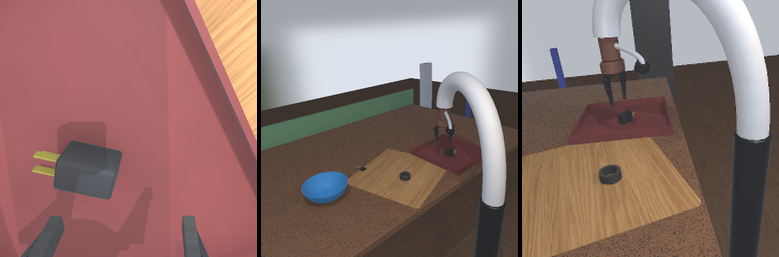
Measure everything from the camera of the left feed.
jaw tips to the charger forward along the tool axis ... 2in.
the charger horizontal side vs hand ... Left.
